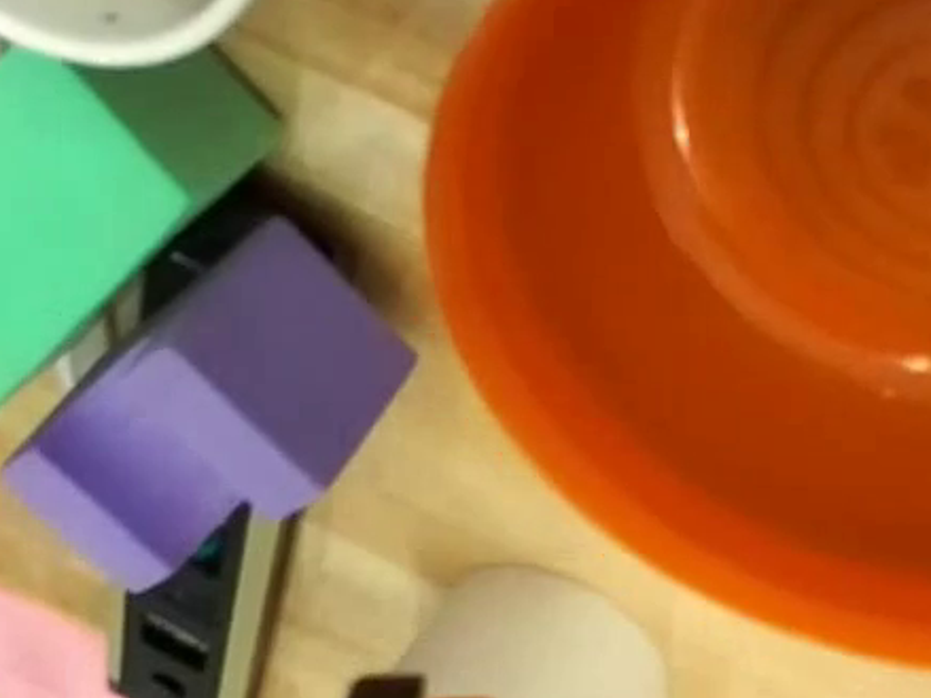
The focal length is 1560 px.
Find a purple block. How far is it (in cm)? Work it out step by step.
Location: (225, 414)
Edge pixels: (136, 339), (297, 511)
Size in the image = sqrt((297 - 136)^2 + (511 - 339)^2) = 236 px
True size ≈ 4.0 cm
Depth = focal length * true size / size in the image = 1560 * 4.0 / 236 = 26.4 cm
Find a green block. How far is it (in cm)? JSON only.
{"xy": [75, 164], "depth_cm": 26.0}
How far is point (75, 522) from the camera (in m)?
0.315
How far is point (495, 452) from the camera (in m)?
0.336
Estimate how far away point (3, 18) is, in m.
0.220
